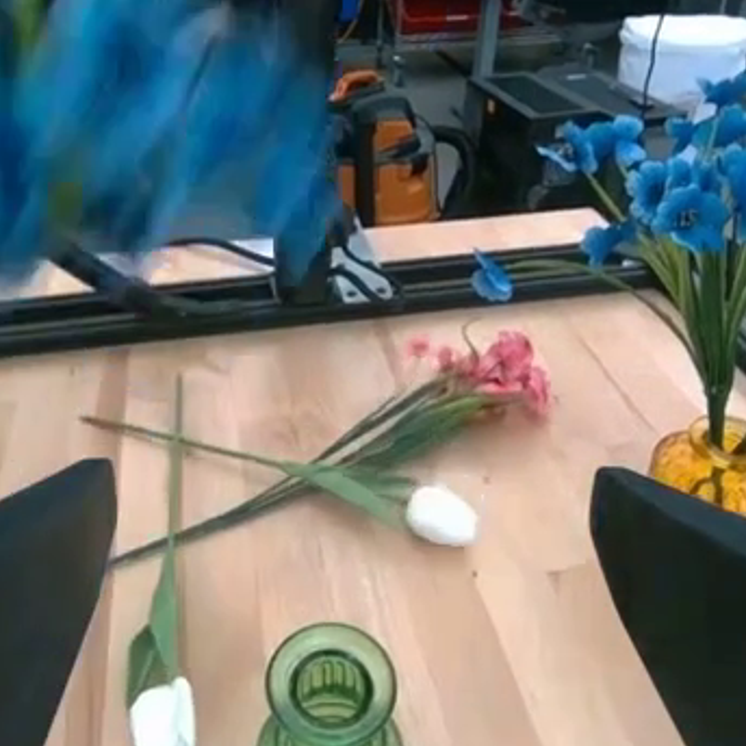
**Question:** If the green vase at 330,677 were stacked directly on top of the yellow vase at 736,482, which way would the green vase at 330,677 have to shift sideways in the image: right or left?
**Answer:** Right.

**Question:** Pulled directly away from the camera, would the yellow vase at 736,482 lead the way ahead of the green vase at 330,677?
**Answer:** Yes.

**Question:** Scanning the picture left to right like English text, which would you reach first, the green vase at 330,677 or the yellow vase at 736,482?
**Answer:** The green vase.

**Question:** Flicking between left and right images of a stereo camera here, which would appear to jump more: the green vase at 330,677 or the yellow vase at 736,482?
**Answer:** The green vase.

